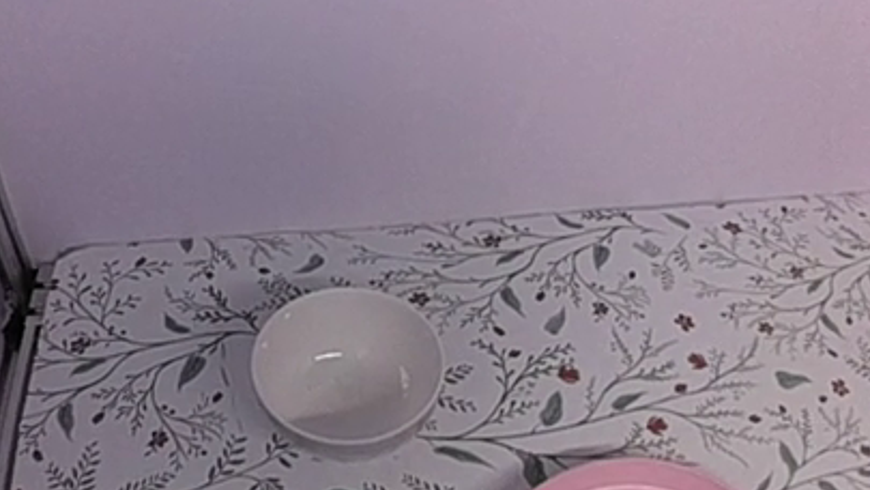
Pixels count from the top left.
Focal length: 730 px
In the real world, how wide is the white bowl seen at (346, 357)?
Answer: Around 11.4 cm.
